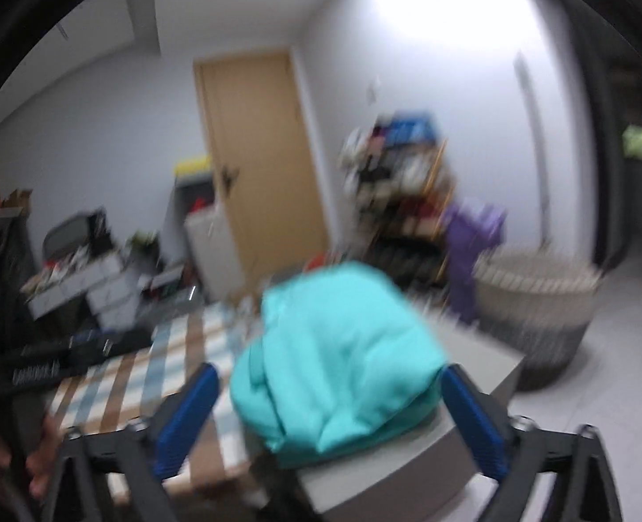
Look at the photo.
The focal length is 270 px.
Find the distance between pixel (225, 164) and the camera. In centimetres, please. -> ~197.2 centimetres
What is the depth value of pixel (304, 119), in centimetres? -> ~220.6 centimetres
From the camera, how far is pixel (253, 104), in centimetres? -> ~196.8 centimetres
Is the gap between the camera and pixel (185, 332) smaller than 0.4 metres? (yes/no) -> no
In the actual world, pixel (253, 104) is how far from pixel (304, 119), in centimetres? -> ~47.5 centimetres
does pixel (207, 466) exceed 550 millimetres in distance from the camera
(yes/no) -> no
